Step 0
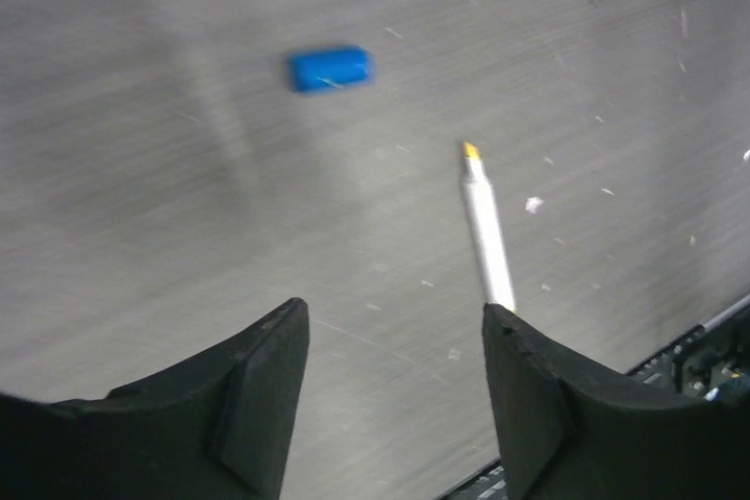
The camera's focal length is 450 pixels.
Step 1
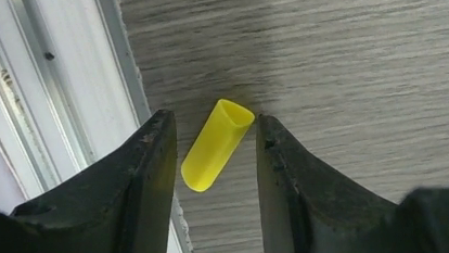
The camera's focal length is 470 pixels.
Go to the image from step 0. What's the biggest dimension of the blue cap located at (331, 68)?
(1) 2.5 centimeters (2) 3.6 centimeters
2
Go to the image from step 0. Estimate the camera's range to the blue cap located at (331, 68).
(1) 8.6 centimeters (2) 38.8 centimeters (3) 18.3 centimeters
3
